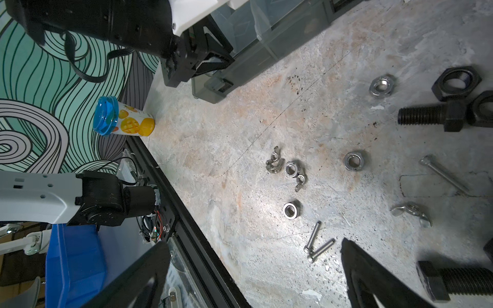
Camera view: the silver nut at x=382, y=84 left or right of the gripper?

My answer: right.

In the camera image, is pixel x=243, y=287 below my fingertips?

Yes.

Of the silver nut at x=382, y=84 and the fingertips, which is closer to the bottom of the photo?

The fingertips are closer to the bottom edge than the silver nut at x=382, y=84.

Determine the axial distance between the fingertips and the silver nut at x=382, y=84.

Roughly 5.1 inches ahead of the tips.

